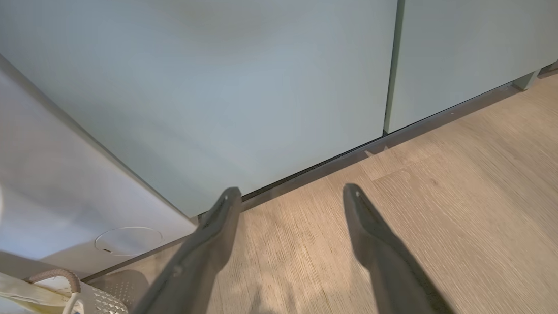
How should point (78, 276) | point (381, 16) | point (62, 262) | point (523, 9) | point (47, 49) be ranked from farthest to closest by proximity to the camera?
point (78, 276)
point (62, 262)
point (523, 9)
point (381, 16)
point (47, 49)

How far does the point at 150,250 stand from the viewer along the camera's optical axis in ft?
1.706

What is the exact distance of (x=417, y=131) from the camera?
0.582 meters

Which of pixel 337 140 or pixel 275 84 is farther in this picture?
pixel 337 140

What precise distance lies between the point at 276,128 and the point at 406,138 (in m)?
0.365

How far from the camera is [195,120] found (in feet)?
1.078

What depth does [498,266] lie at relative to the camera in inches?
14.78

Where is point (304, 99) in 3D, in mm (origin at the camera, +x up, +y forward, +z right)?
(83, 361, 37)

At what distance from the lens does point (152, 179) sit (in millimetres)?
379

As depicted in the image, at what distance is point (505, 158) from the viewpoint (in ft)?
1.577

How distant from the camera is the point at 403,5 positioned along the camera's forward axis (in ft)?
0.981

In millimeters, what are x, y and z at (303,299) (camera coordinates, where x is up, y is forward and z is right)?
(-252, 426, 43)

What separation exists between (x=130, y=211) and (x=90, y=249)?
0.429 feet

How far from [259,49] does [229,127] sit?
0.117m

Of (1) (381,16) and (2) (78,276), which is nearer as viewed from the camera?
(1) (381,16)

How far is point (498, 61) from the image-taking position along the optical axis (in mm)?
430

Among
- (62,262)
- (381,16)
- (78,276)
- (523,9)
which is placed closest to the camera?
(381,16)

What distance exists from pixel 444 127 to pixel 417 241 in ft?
0.997

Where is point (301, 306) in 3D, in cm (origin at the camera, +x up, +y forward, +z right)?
(-26.1, 42.0, 3.8)

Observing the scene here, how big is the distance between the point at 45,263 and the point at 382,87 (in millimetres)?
665

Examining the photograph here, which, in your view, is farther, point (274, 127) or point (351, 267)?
point (351, 267)

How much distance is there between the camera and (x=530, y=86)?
563 mm

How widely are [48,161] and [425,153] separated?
0.661m
